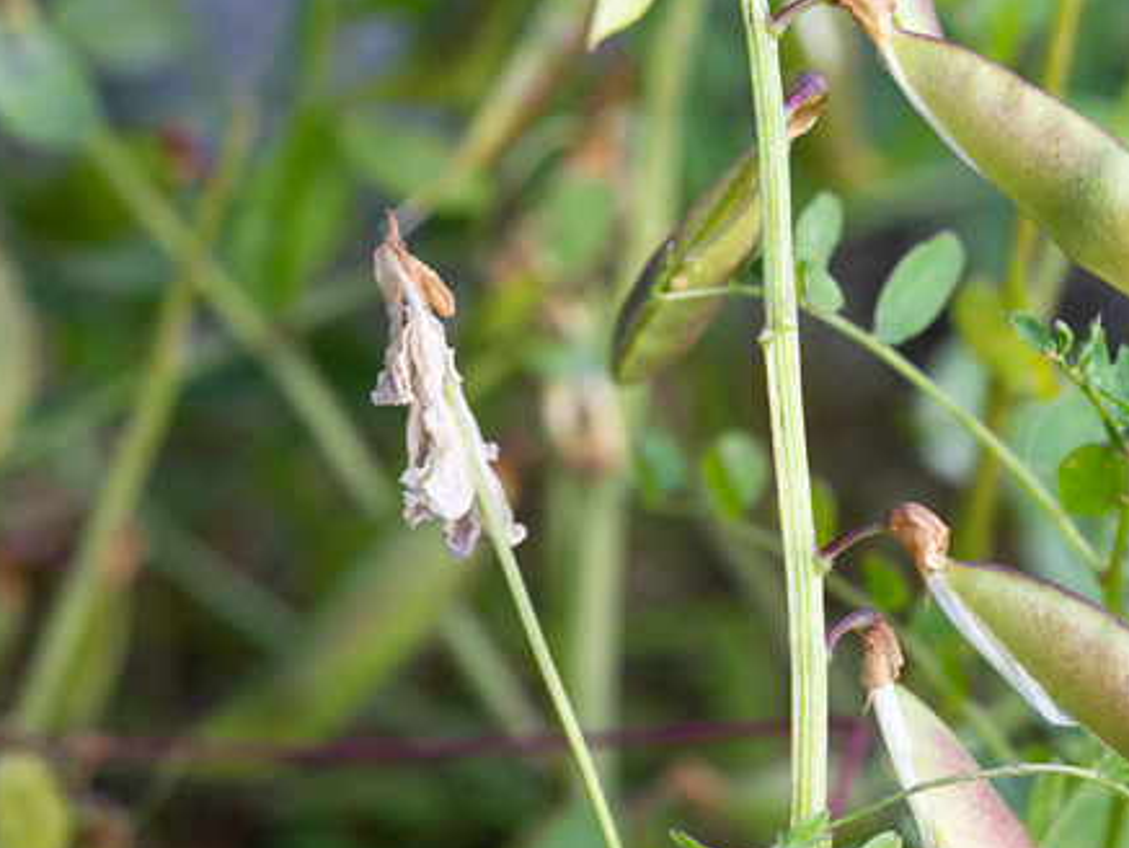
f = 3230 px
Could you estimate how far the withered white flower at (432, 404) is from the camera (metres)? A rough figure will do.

0.14 meters.

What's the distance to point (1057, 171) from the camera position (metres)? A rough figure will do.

0.14 meters.

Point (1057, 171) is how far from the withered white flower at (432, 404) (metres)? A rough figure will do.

0.03 meters.

